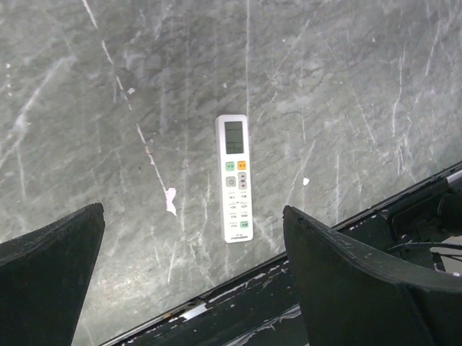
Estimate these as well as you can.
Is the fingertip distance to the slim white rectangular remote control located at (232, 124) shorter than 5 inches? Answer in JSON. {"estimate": false}
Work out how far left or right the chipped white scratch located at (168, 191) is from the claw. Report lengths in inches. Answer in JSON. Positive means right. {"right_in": -1.5}
